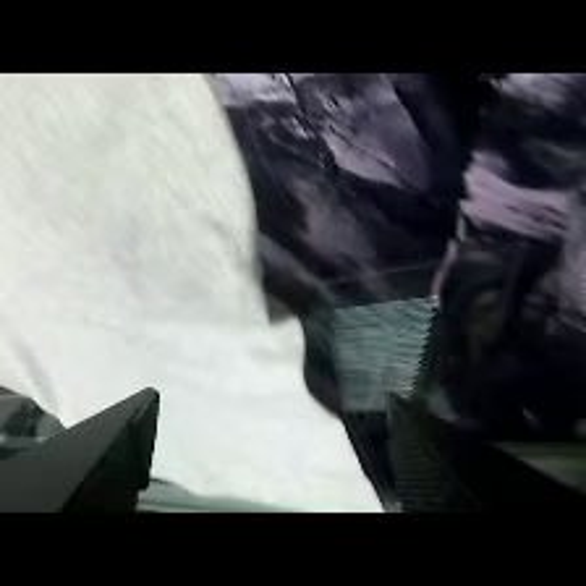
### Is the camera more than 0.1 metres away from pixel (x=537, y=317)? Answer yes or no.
Yes.

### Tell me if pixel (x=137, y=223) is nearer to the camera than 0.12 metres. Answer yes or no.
No.

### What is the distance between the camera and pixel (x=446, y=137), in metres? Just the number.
0.18

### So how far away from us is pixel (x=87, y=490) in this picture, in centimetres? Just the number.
12

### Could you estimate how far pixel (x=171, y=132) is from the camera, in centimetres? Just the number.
21

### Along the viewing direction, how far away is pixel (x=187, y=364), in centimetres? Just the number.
31

